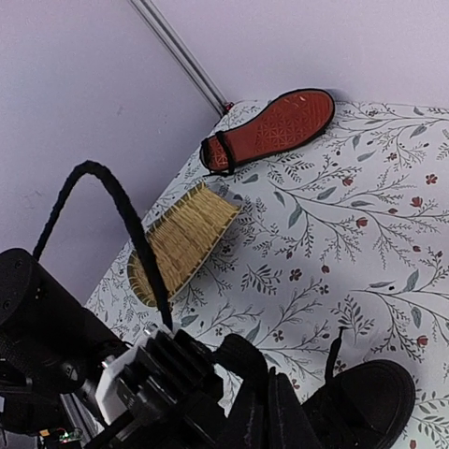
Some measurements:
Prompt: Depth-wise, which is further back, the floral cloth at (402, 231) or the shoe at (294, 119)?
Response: The shoe.

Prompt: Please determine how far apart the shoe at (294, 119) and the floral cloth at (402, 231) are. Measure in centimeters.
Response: 25.7cm.

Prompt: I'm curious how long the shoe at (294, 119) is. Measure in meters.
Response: 0.244m.

